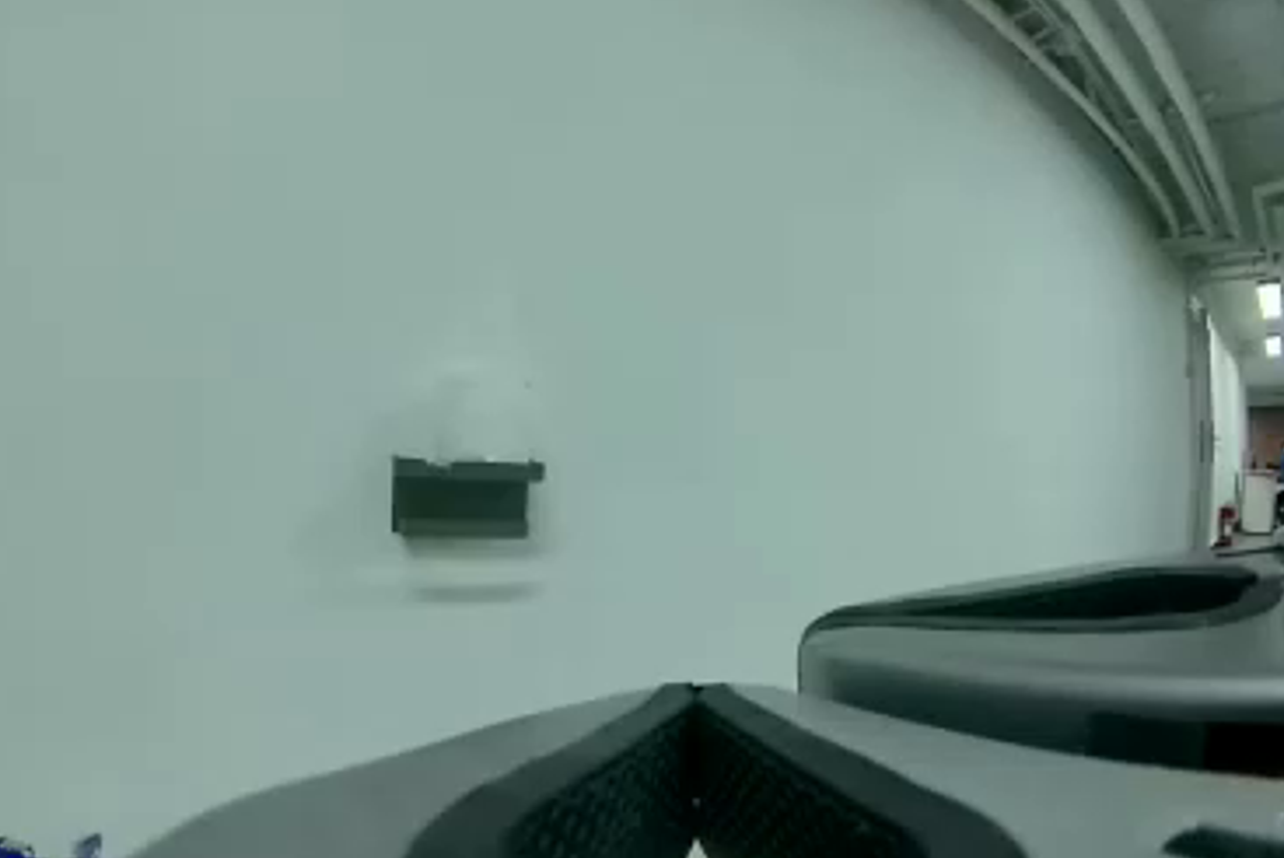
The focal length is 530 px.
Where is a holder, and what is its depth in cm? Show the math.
Location: (463, 495)
Edges: (392, 497), (528, 501)
Apparent span = √((528 - 392)² + (501 - 497)²) = 136 px
True span ≈ 17.2 cm
Distance from the camera = focal length × true span / apparent span = 530 × 17.2 / 136 = 67.0 cm
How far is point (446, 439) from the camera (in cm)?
63.0
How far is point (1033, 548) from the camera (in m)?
1.412
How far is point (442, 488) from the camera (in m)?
0.620
